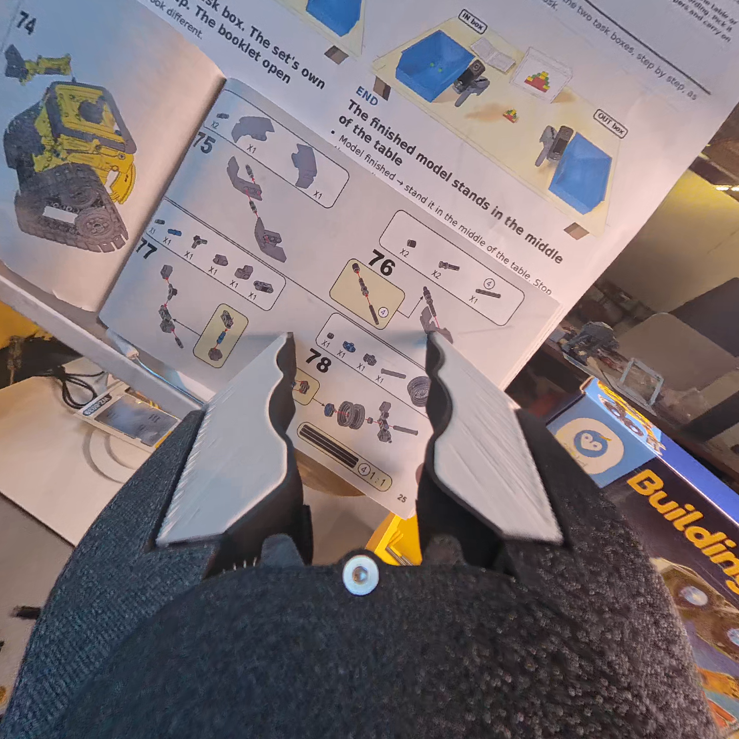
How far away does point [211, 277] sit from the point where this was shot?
152 millimetres.
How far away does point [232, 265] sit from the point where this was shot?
151 millimetres.
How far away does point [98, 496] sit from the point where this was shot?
241 millimetres.
